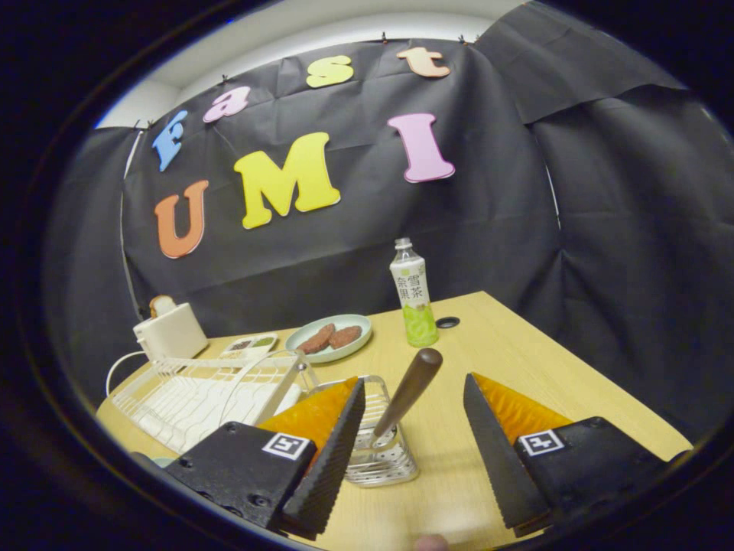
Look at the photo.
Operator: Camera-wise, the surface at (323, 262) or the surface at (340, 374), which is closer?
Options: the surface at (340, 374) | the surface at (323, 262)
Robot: the surface at (340, 374)
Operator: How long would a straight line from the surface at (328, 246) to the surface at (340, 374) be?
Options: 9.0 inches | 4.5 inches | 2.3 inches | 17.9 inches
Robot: 17.9 inches
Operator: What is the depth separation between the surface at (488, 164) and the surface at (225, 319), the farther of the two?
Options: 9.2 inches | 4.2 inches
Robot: 4.2 inches
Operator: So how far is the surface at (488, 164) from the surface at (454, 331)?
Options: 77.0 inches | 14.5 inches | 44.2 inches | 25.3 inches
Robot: 25.3 inches
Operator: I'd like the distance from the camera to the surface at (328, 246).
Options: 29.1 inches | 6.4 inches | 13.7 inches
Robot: 29.1 inches
